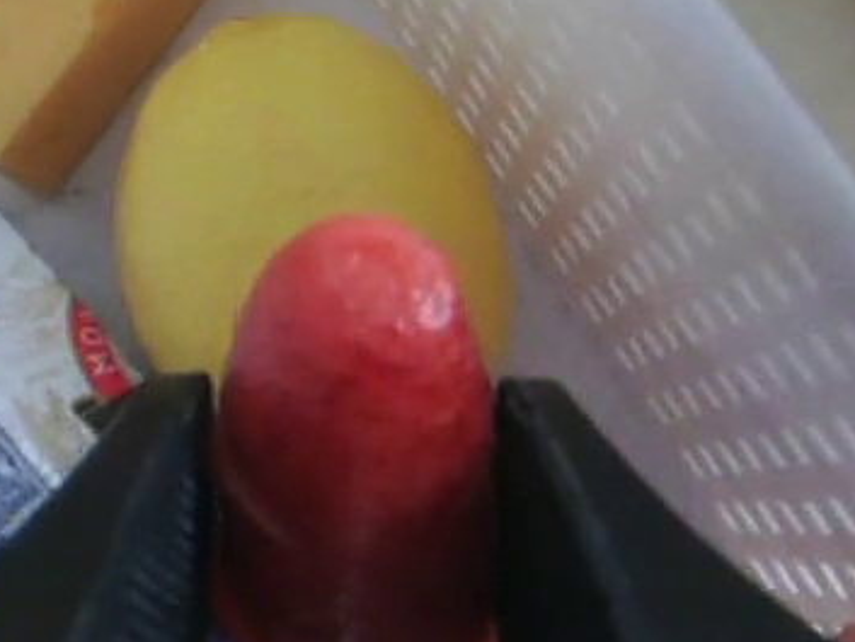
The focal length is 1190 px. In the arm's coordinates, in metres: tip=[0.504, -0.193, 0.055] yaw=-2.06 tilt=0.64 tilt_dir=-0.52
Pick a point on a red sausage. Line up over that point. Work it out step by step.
Red sausage: at (359, 466)
Where the gripper would land: (366, 464)
Gap right in the picture ≈ -0.002 m
Gap up in the picture ≈ -0.001 m
Picture right, in the arm's axes = (cos(yaw), sin(yaw)) = (cos(-2.06), sin(-2.06)) = (-0.470, -0.883)
Picture up, in the arm's axes = (-sin(yaw), cos(yaw)) = (0.883, -0.470)
Move = gap right × picture right + gap up × picture up = -0.002 × (-0.470, -0.883) + (-0.001) × (0.883, -0.470) = (0.000, 0.002) m
Goal = tip + move = (0.504, -0.193) + (0.000, 0.002) = (0.504, -0.191) m
Distance to move = √(0.000² + 0.002²) = 0.002 m
Lined up before moving (within 0.02 m)? 0.002 < 0.02, so yes
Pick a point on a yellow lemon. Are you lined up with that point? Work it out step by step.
Yellow lemon: at (306, 190)
Where the gripper would land: (366, 464)
Gap right in the picture ≈ -0.007 m
Gap up in the picture ≈ 0.035 m
Picture right, in the arm's axes = (cos(yaw), sin(yaw)) = (cos(-2.06), sin(-2.06)) = (-0.470, -0.883)
Picture up, in the arm's axes = (-sin(yaw), cos(yaw)) = (0.883, -0.470)
Move = gap right × picture right + gap up × picture up = -0.007 × (-0.470, -0.883) + 0.035 × (0.883, -0.470) = (0.034, -0.010) m
Goal = tip + move = (0.504, -0.193) + (0.034, -0.010) = (0.538, -0.203) m
Distance to move = √(0.034² + (-0.010)²) = 0.035 m
Lined up (within 0.02 m)? 0.035 ≥ 0.02, so no
